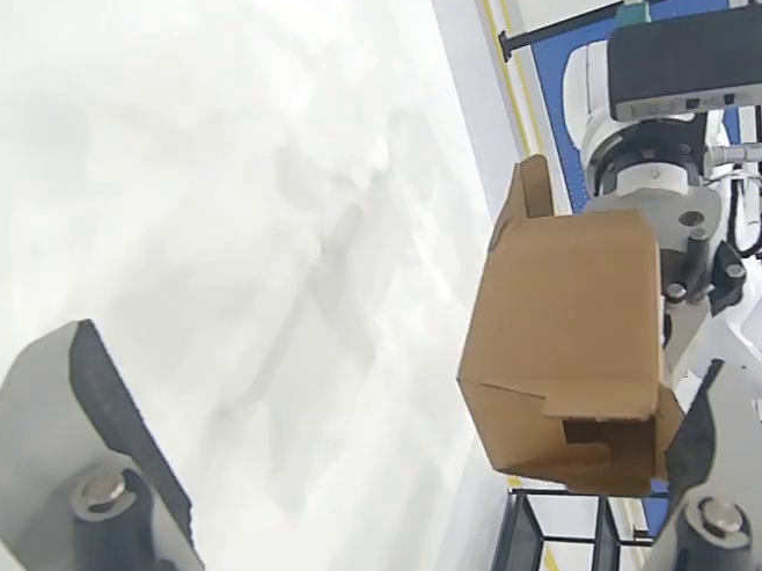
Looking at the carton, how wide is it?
8.1 cm
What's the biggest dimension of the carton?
13.6 cm
